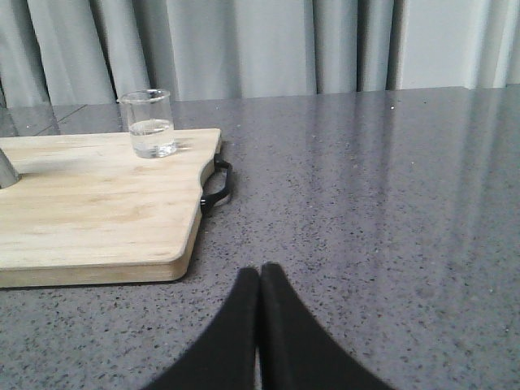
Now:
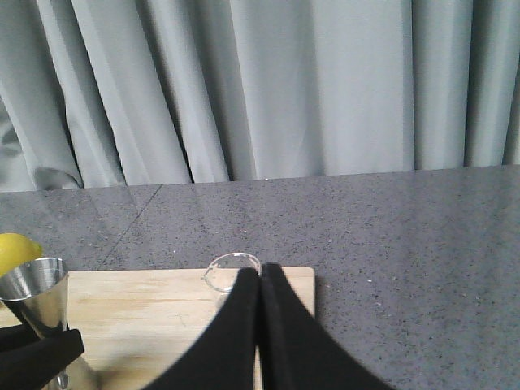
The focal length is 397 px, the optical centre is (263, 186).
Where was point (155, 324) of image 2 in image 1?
[73, 156]
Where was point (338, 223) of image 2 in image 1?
[247, 118]
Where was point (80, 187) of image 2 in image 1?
[3, 107]
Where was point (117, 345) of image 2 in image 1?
[36, 166]
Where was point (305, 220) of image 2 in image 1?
[219, 118]
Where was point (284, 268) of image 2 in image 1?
[194, 129]
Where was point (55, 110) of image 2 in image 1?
out of view
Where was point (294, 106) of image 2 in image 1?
[213, 29]
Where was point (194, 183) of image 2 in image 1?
[119, 103]
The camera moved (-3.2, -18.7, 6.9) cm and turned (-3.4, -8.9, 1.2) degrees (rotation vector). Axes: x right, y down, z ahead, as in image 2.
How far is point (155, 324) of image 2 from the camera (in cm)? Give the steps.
Match in image 1: (73, 156)
Lens distortion: small
With the camera's turn undone = (73, 156) rotated by (3.4, 8.9, -1.2) degrees = (142, 138)
Disparity in y = 138 - 324 = -186 px
Pixels from centre = 138 - 186 = -48 px
Depth = (focal length * move down - pixels from centre * move ahead) / disparity = (397 * (-18.7) - (-48) * 6.9) / (-186) = (-7423.9 - (-331.2)) / (-186) = -7092.7 / (-186) = 38.1 cm
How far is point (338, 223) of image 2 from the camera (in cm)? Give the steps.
Match in image 1: (247, 118)
Lens distortion: small
With the camera's turn undone = (247, 118) rotated by (3.4, 8.9, -1.2) degrees = (307, 93)
Disparity in y = 93 - 223 = -130 px
Pixels from centre = 93 - 186 = -93 px
Depth = (focal length * move down - pixels from centre * move ahead) / disparity = (397 * (-18.7) - (-93) * 6.9) / (-130) = (-7423.9 - (-641.7)) / (-130) = -6782.2 / (-130) = 52.2 cm
